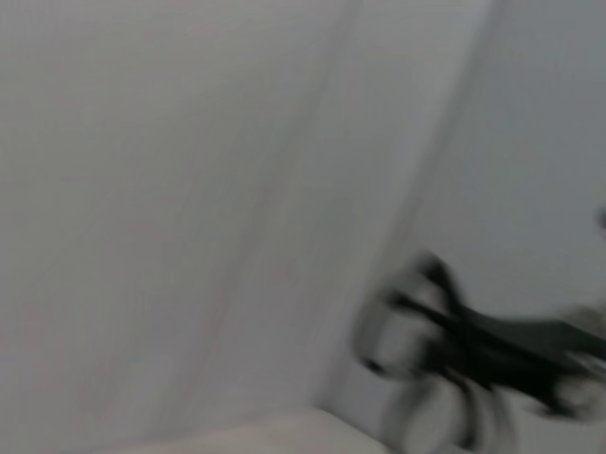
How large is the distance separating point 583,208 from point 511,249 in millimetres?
103

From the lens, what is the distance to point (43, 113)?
1.181 feet

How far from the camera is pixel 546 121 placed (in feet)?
2.606

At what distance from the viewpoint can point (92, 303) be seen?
18.08 inches

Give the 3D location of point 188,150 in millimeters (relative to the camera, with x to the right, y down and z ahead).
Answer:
(-89, -65, 475)

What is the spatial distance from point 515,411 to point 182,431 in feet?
1.441

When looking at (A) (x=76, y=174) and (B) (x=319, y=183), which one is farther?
(B) (x=319, y=183)

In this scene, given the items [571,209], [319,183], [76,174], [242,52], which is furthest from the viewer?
[571,209]

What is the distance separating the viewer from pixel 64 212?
40.8 cm

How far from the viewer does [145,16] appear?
15.48 inches

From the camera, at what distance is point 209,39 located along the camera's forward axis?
1.469 feet

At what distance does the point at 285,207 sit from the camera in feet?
2.070

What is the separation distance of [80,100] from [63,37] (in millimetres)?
41

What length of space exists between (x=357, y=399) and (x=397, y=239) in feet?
0.822

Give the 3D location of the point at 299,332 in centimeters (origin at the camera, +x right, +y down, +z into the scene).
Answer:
(0.4, 14.2, 79.1)

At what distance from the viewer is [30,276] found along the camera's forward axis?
40.8cm

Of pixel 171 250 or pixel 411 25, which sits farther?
pixel 411 25

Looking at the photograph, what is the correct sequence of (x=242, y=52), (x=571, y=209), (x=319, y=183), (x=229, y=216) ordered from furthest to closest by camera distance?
(x=571, y=209) > (x=319, y=183) > (x=229, y=216) > (x=242, y=52)

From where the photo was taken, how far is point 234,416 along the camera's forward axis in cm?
73.3

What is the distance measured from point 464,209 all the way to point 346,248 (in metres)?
0.179

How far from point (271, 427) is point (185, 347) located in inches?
9.10

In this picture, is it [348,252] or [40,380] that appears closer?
[40,380]

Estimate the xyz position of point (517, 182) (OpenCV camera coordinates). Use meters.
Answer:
(0.304, -0.066, 0.800)
